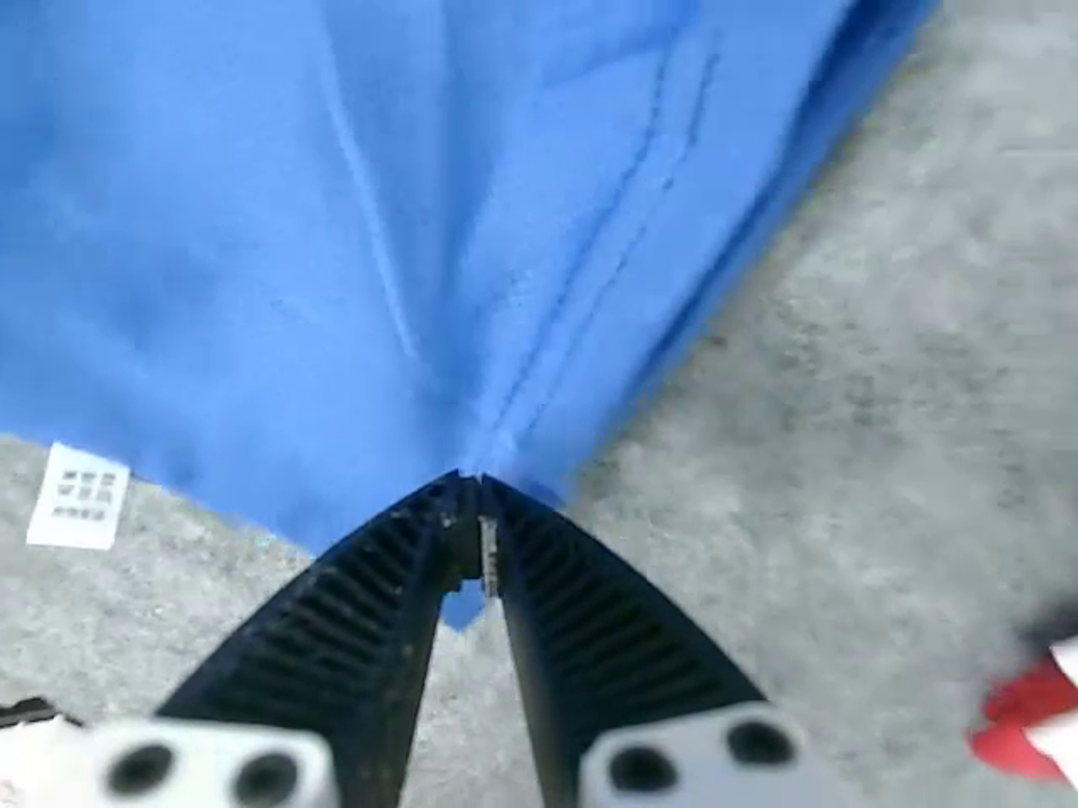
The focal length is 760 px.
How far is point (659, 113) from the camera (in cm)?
12.4
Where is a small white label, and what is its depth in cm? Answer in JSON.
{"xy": [76, 495], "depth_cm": 18.5}
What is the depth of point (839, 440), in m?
0.15
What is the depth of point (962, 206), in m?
0.12
